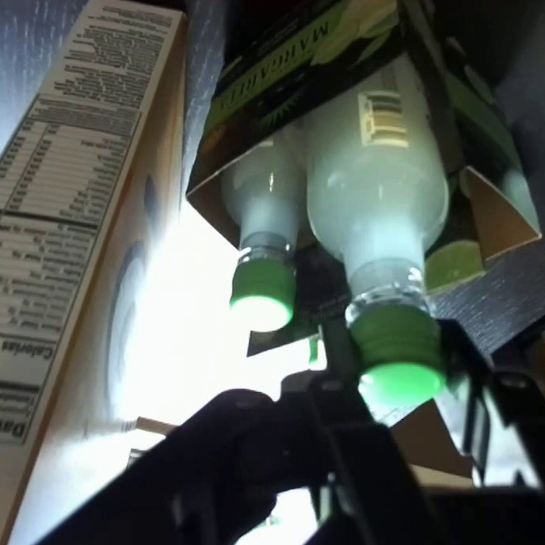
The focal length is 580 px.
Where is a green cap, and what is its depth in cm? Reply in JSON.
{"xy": [395, 331], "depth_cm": 15.4}
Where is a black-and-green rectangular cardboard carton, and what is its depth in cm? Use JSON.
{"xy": [338, 38], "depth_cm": 25.1}
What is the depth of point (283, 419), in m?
0.12
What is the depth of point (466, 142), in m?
0.23
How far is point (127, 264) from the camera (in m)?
0.22
